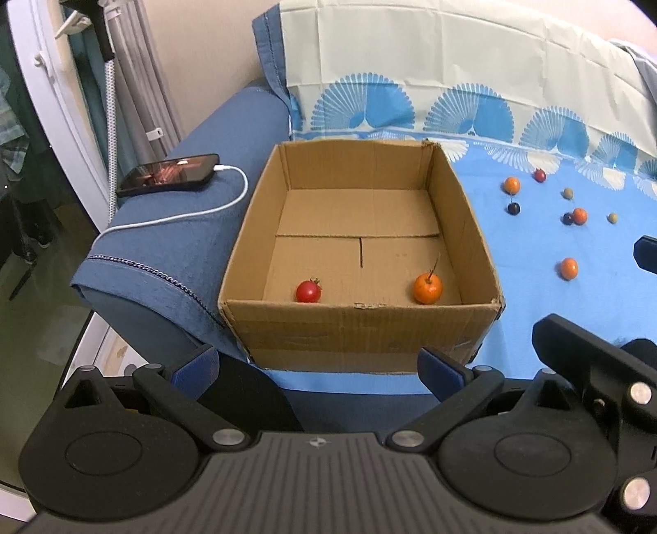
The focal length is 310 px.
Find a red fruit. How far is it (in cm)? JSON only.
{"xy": [308, 291], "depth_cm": 37.6}
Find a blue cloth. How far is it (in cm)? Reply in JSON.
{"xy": [534, 288], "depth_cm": 39.6}
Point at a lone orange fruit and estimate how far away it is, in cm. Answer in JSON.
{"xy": [569, 268], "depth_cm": 38.2}
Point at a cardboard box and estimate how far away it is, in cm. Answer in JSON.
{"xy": [364, 329], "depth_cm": 28.6}
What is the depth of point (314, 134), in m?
0.74
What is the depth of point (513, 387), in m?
0.08
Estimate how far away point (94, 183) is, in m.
0.84
